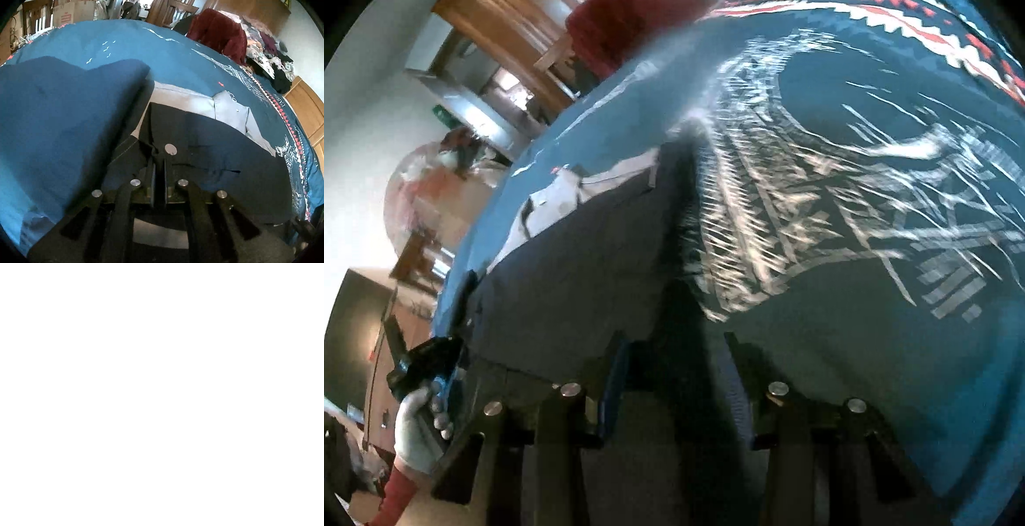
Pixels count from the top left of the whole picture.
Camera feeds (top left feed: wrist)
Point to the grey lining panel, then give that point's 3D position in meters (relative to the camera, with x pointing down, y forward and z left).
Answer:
[182,99], at (-0.053, 0.208, -0.039)

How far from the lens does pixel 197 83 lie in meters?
0.259

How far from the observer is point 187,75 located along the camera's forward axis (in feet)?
0.874

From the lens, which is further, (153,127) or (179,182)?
(153,127)

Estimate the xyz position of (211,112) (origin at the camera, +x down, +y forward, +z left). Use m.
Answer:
(-0.036, 0.225, -0.099)

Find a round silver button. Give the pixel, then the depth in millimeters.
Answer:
[170,149], 137 millimeters

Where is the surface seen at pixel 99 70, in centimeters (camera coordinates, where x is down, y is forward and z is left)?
(-9.9, 17.2, 10.1)

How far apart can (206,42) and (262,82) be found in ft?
2.243

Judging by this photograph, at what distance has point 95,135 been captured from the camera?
0.125m

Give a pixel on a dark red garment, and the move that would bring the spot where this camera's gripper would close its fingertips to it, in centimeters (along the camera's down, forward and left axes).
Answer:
(221, 34), offset (-100.5, 73.7, -61.7)

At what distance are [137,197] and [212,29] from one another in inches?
56.30

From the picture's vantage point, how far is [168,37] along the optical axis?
0.463 metres

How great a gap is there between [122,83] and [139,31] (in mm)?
383

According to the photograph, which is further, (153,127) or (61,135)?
(153,127)

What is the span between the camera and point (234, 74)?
1.689 feet

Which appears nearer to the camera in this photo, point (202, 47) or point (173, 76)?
point (173, 76)

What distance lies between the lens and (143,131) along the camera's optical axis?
15.5 cm

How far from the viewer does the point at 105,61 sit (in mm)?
192

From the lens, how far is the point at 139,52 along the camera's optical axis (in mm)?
255

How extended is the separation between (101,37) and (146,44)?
5.38 inches
